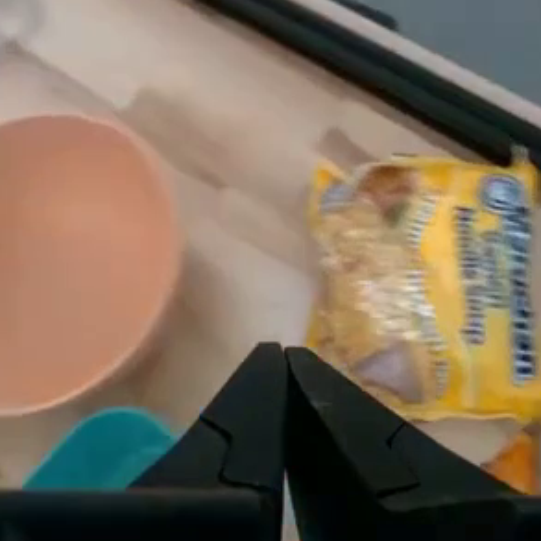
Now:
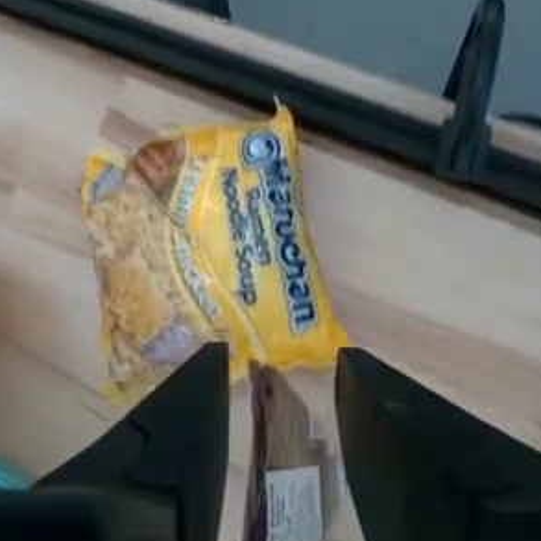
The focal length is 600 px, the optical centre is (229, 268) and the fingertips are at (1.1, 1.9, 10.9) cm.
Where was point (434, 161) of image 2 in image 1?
out of view
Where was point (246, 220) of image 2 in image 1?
[479, 261]
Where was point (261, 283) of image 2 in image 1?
[490, 326]
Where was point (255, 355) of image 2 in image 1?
[464, 397]
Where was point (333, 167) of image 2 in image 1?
out of view
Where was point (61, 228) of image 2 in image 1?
[267, 232]
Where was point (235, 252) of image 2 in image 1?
[464, 289]
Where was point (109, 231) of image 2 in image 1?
[337, 243]
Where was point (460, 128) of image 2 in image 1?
out of view
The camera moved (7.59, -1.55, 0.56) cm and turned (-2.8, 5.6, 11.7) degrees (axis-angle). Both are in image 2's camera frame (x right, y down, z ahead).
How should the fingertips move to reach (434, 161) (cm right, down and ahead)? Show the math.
In image 1: out of view, so can't triangulate
Depth: about 30.3 cm
Right of the camera = (x - centre x) * depth / focal length = (434 - 229) * 30.3 / 600 = 10.4 cm
Down from the camera = (y - centre y) * depth / focal length = (161 - 268) * 30.3 / 600 = -5.4 cm
From the fingertips = (right, down, depth) - fingertips = (10.4, -5.4, 30.3) - (1.1, 1.9, 10.9) = (9.3, -7.3, 19.4) cm
Between the fingers? no
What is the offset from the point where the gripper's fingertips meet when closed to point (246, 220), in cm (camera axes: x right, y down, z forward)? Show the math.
In image 1: (479, 261)
Lens distortion: small
With the camera's turn undone = (479, 261) rotated by (2.8, -5.6, -11.7) degrees = (405, 189)
Parallax in x = 405 - 246 = 159 px
Pixels from centre = 405 - 229 = 176 px
Depth = (focal length * move right - pixels from centre * move ahead) / parallax = (600 * 7.59 - 176 * 0.56) / 159 = (4554 - 98.56) / 159 = 4455.44 / 159 = 28.0 cm
Right of the camera = (x - centre x) * depth / focal length = (246 - 229) * 28.0 / 600 = 0.8 cm
Down from the camera = (y - centre y) * depth / focal length = (220 - 268) * 28.0 / 600 = -2.2 cm
From the fingertips = (right, down, depth) - fingertips = (0.8, -2.2, 28.0) - (1.1, 1.9, 10.9) = (-0.3, -4.1, 17.1) cm
Between the fingers? no
